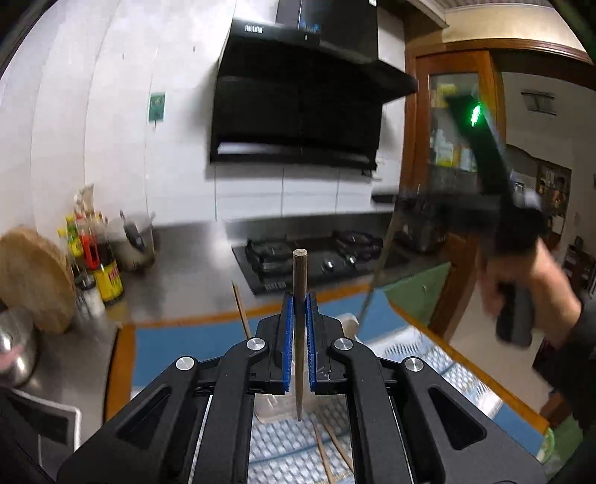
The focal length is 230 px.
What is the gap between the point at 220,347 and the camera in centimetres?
43.8

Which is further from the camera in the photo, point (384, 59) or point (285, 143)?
point (384, 59)

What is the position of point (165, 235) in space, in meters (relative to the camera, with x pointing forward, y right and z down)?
(0.915, -0.611, -0.022)

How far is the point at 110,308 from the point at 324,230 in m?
1.086

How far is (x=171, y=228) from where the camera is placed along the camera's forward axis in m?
0.918

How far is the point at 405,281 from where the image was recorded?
928 mm

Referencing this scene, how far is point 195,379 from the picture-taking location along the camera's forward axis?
0.062 metres

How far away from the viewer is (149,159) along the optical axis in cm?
79.0

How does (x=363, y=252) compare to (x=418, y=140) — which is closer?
(x=363, y=252)

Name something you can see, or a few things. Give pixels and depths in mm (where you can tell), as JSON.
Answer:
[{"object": "white utensil holder", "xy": [346, 320]}, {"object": "stick", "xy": [240, 309]}, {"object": "patterned blue mat", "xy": [179, 346], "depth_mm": 414}]

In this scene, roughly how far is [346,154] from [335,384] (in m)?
1.208

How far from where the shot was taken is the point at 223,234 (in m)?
1.039

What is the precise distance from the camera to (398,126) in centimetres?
129.4

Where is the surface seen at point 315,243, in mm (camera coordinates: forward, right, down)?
(1158, 77, 15)

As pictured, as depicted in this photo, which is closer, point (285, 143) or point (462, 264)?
point (285, 143)

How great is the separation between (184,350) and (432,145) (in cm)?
161.4

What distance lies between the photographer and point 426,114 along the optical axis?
116.7 centimetres

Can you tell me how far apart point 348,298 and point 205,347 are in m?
0.399
